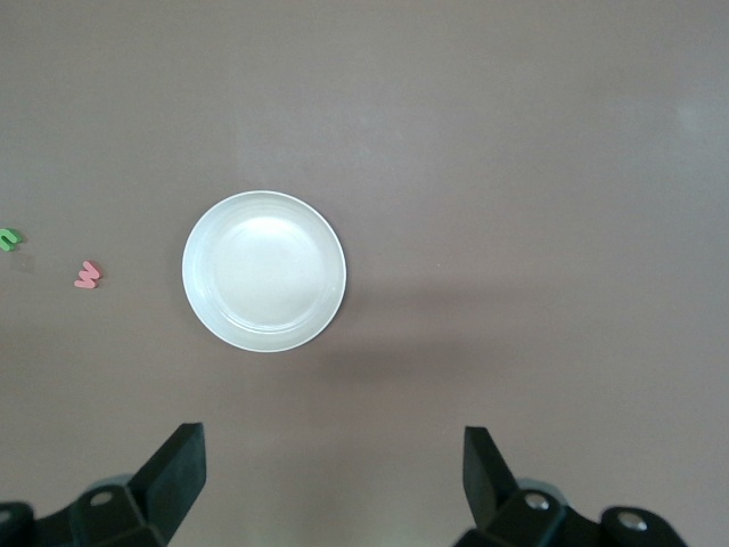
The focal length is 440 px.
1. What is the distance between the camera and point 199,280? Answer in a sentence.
From the lens, point 199,280 is about 54.8 cm away.
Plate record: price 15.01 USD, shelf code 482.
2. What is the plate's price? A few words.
15.01 USD
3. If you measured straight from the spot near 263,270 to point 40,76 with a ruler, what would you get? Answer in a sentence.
A string stretched from the spot near 263,270 to point 40,76 would measure 34.9 cm.
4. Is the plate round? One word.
Yes
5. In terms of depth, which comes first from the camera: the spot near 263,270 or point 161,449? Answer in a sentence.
Between the spot near 263,270 and point 161,449, the one that comes first in depth is point 161,449.
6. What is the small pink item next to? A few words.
the small green item
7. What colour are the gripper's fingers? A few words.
black
